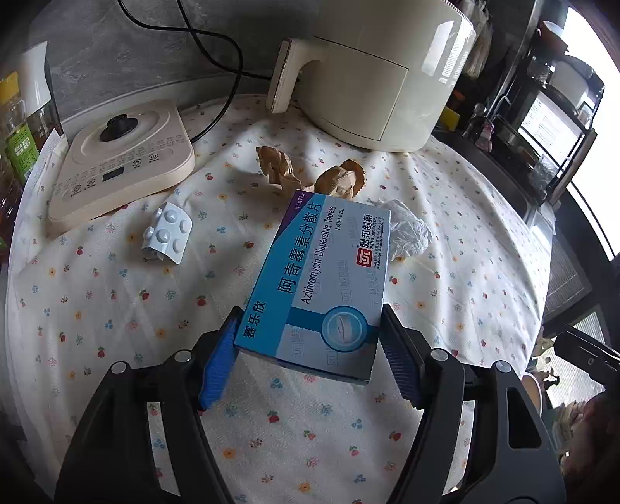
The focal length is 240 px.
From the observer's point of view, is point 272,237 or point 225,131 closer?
point 272,237

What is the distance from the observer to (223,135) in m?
0.26

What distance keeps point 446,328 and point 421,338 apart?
11.7cm

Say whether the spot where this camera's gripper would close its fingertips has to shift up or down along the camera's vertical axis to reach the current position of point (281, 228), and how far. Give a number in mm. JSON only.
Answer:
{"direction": "up", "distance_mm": 46}

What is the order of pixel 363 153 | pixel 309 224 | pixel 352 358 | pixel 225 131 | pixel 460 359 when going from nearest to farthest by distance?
pixel 352 358
pixel 309 224
pixel 460 359
pixel 225 131
pixel 363 153

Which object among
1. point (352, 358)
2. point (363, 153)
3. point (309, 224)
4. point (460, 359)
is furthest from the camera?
point (363, 153)

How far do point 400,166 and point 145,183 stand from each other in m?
0.31

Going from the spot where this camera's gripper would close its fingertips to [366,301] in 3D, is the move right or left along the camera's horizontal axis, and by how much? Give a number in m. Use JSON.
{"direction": "right", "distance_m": 0.027}

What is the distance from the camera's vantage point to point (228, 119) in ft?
0.94

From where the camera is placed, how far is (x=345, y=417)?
0.394 feet

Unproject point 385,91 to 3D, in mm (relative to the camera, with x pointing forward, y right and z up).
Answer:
(229, 91, 186)

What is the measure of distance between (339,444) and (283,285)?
0.11 metres

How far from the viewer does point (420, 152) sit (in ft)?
1.19

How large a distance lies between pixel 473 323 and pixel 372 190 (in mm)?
178

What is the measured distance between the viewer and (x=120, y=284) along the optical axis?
0.13m

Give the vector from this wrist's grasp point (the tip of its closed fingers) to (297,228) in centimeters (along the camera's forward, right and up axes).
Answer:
(0.2, -0.7, 4.6)

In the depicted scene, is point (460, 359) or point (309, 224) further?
point (460, 359)

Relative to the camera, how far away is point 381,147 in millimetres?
298

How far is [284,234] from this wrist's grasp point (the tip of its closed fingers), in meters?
0.04

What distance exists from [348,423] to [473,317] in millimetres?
153

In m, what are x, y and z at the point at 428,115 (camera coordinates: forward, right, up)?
(0.276, 0.172, 0.192)

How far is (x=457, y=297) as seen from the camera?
0.19 m

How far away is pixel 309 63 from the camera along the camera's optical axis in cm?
26.1

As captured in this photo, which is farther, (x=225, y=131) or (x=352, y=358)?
(x=225, y=131)

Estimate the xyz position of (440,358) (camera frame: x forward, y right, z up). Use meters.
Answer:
(0.068, 0.046, -0.039)

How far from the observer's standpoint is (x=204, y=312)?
0.14 m

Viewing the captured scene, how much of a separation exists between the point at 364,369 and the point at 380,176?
0.24 m
